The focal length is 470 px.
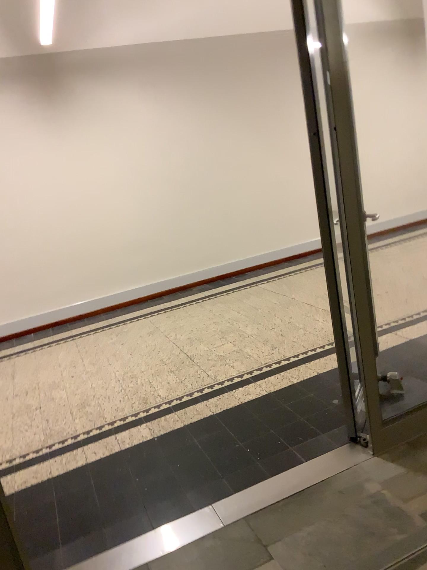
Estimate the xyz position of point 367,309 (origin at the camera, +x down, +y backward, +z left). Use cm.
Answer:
(15, -225, -74)

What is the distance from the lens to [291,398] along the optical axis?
2.98m

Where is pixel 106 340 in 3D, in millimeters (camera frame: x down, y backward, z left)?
(631, -4820, 1078)

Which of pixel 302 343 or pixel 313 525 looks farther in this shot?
pixel 302 343

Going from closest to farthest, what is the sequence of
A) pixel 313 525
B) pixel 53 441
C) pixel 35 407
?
1. pixel 313 525
2. pixel 53 441
3. pixel 35 407

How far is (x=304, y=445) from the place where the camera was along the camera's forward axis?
2477mm

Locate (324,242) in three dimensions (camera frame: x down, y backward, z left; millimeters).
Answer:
(-168, -2201, -523)

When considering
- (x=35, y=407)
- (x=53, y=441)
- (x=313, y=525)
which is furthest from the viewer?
(x=35, y=407)

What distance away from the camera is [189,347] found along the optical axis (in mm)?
4168

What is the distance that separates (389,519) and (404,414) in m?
0.74

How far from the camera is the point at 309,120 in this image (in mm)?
2092

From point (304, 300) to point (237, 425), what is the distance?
2.22 metres

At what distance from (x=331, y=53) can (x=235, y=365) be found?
2354 millimetres

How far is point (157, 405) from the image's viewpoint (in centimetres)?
324

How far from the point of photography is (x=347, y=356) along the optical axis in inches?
96.5

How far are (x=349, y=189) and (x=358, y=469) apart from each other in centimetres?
130

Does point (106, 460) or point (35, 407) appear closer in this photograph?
point (106, 460)

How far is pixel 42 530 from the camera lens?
7.32 feet

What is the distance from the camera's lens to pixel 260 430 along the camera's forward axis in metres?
2.70

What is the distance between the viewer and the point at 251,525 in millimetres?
2021

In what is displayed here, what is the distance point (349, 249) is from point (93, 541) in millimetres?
1726

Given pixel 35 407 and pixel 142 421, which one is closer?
pixel 142 421

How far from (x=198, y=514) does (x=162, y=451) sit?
58 centimetres
